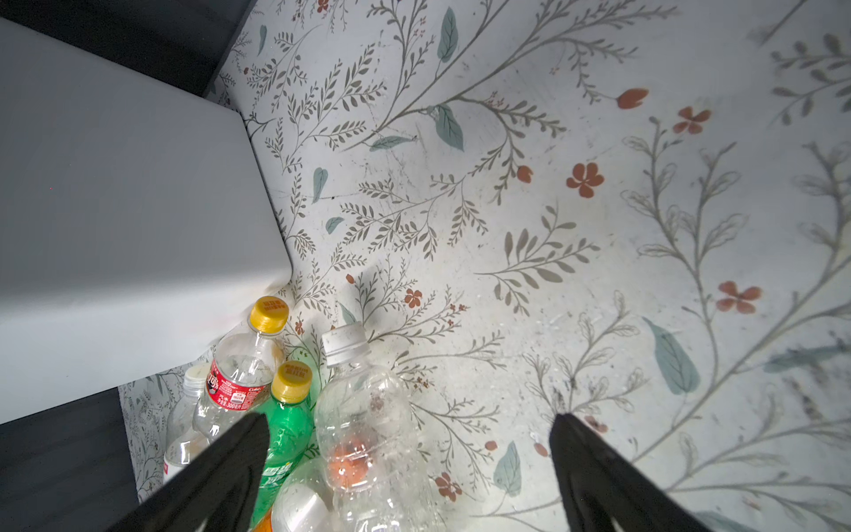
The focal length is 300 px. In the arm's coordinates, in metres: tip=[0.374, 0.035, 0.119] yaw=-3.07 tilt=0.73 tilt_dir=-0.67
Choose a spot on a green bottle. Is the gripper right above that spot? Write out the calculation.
Green bottle: at (288, 412)
Going straight down, the gripper lands at: (504, 345)
Gap right in the picture: about -0.172 m
Gap up in the picture: about -0.071 m
Picture right, in the arm's axes = (cos(yaw), sin(yaw)) = (cos(-3.07), sin(-3.07)) = (-0.997, -0.072)
Picture up, in the arm's axes = (-sin(yaw), cos(yaw)) = (0.072, -0.997)
Move = gap right * picture right + gap up * picture up = -0.172 * (-0.997, -0.072) + (-0.071) * (0.072, -0.997) = (0.166, 0.083) m
Target = tip + move = (0.374, 0.035) + (0.166, 0.083) = (0.540, 0.118) m
Length of the move = sqrt(0.166^2 + 0.083^2) = 0.186 m
Lined up (within 0.02 m)? 0.186 >= 0.02, so no
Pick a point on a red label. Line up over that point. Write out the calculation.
Red label: at (232, 396)
Going straight down, the gripper lands at: (504, 345)
Gap right in the picture: about -0.224 m
Gap up in the picture: about -0.062 m
Picture right, in the arm's axes = (cos(yaw), sin(yaw)) = (cos(-3.07), sin(-3.07)) = (-0.997, -0.072)
Picture up, in the arm's axes = (-sin(yaw), cos(yaw)) = (0.072, -0.997)
Move = gap right * picture right + gap up * picture up = -0.224 * (-0.997, -0.072) + (-0.062) * (0.072, -0.997) = (0.219, 0.078) m
Target = tip + move = (0.374, 0.035) + (0.219, 0.078) = (0.593, 0.113) m
Length of the move = sqrt(0.219^2 + 0.078^2) = 0.232 m
Lined up already (within 0.02 m)? 0.232 >= 0.02, so no
